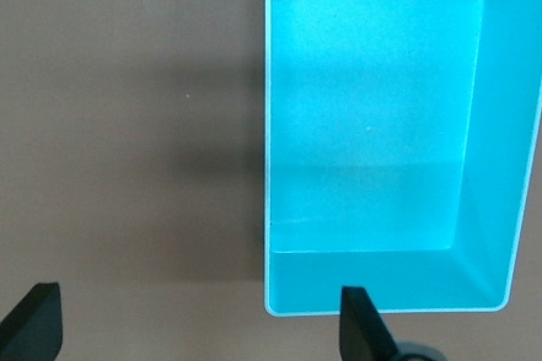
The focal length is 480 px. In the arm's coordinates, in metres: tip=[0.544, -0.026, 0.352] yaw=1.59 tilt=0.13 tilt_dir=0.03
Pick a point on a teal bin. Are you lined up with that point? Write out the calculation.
Teal bin: at (407, 80)
Going straight down, the gripper lands at: (222, 100)
Offset right in the image ≈ 0.196 m
Offset up in the image ≈ 0.019 m
Image right, in the arm's axes = (cos(yaw), sin(yaw)) = (cos(1.59), sin(1.59)) = (-0.019, 1.000)
Image up, in the arm's axes = (-sin(yaw), cos(yaw)) = (-1.000, -0.019)
Move = offset right × image right + offset up × image up = 0.196 × (-0.019, 1.000) + 0.019 × (-1.000, -0.019) = (-0.023, 0.196) m
Goal = tip + move = (0.544, -0.026) + (-0.023, 0.196) = (0.521, 0.170) m
Length of the move = √((-0.023)² + 0.196²) = 0.197 m
Lined up (within 0.02 m)? 0.197 ≥ 0.02, so no
